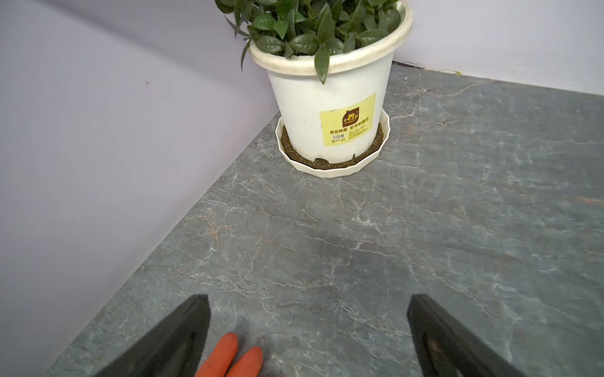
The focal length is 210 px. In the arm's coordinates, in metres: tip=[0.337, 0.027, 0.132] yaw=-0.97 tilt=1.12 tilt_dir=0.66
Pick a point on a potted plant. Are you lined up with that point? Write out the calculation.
Potted plant: at (330, 123)
Going straight down, the gripper lands at: (319, 331)
Error right in the picture ≈ 0.025 m
Error up in the picture ≈ 0.172 m
Picture right, in the arm's axes = (cos(yaw), sin(yaw)) = (cos(-0.97), sin(-0.97)) = (0.565, -0.825)
Picture up, in the arm's axes = (-sin(yaw), cos(yaw)) = (0.825, 0.565)
Move = error right × picture right + error up × picture up = 0.025 × (0.565, -0.825) + 0.172 × (0.825, 0.565) = (0.156, 0.077) m
New position = tip + move = (0.337, 0.027) + (0.156, 0.077) = (0.493, 0.104) m
Distance to move = √(0.156² + 0.077²) = 0.174 m
Lined up (within 0.02 m)? 0.174 ≥ 0.02, so no
